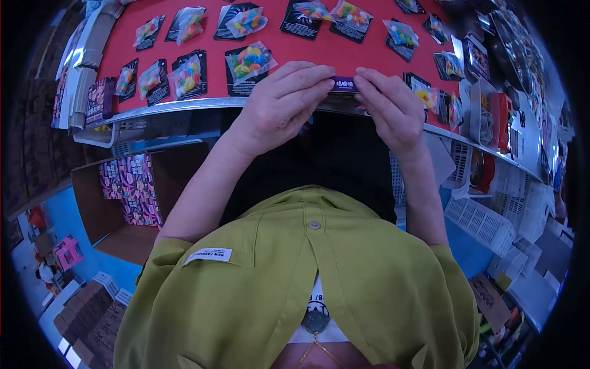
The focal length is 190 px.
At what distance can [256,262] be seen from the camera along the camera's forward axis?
0.520ft

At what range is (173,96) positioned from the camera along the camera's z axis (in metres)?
0.26

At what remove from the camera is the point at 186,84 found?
0.25 m

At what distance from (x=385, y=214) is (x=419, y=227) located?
0.11 meters

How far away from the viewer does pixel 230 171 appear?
22.6cm

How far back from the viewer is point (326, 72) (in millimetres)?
165

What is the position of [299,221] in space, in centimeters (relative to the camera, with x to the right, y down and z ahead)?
(0.8, 3.9, 19.7)

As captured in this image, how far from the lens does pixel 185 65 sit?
24.0cm

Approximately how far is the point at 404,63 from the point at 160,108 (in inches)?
17.59

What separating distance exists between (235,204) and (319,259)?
0.634 feet

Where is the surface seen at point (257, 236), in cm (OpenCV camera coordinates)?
(-3.3, 5.0, 17.7)

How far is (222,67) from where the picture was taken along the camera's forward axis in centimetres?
25.2

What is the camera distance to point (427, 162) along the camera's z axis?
213mm

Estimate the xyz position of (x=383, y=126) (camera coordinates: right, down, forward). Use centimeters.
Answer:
(10.6, -6.7, 19.2)

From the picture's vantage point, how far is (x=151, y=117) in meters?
0.58
